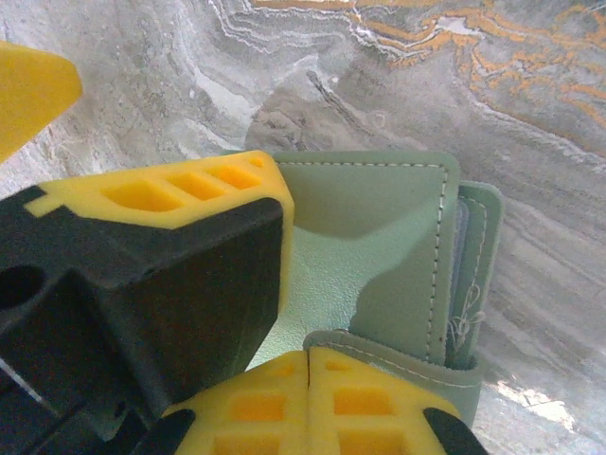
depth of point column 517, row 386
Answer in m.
Roughly 0.095 meters from the viewpoint.
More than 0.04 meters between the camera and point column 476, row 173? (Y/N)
Y
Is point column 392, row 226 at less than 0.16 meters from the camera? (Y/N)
Y
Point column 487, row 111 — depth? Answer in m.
Close to 0.087 meters.
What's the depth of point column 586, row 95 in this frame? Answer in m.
Point column 586, row 95 sits about 0.078 meters away.
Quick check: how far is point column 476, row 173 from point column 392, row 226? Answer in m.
Around 0.024 meters, point to point.
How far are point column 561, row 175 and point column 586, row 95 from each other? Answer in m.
I'd say 0.017 meters.
